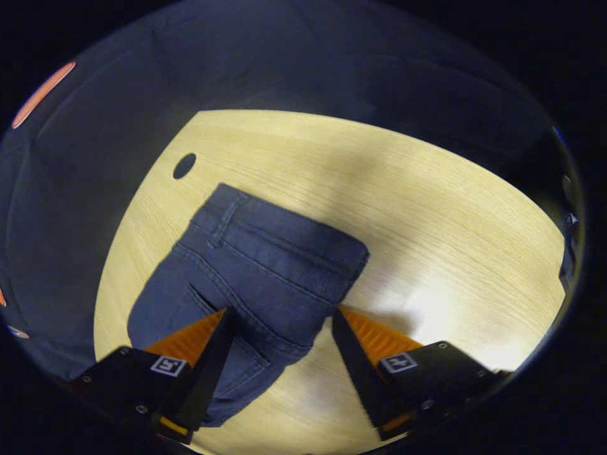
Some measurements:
Which is nearer to us in this shot, the point at (439, 198) or the point at (128, 150)? the point at (439, 198)
How far is the point at (330, 239) from me, looking through this camera in mm? 164 mm
Is it the point at (273, 133) or the point at (347, 340) that's closer to the camera? the point at (347, 340)
How far is the point at (148, 134) from me, looking through this camera in mm? 285 mm
Say whether the point at (265, 244) is located less than 400 mm from the camera that shot this. Reply YES or NO. YES
